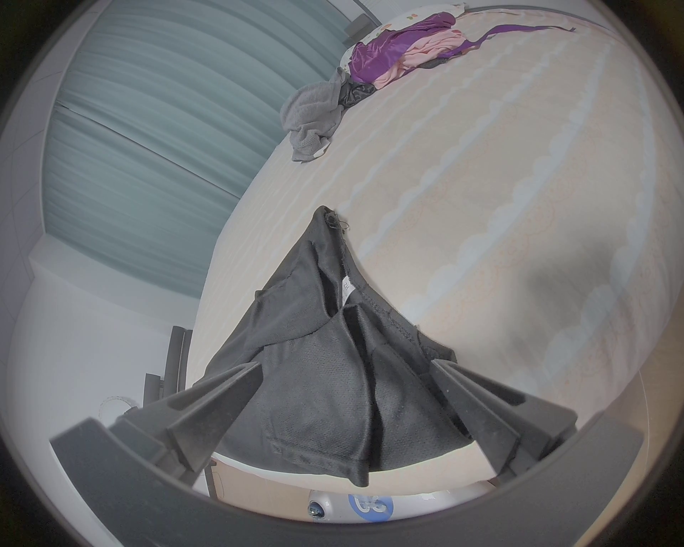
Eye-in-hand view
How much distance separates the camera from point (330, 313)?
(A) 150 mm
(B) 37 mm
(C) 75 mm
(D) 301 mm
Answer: A
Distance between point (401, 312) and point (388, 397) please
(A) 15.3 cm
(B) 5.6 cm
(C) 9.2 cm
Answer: B
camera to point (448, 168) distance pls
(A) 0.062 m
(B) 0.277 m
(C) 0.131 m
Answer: C
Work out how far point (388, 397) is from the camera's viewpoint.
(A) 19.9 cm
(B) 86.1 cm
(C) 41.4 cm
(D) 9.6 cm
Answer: D
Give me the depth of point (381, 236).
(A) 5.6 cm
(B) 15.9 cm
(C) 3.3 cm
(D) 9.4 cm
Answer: B
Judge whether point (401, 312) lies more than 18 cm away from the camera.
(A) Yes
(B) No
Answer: B
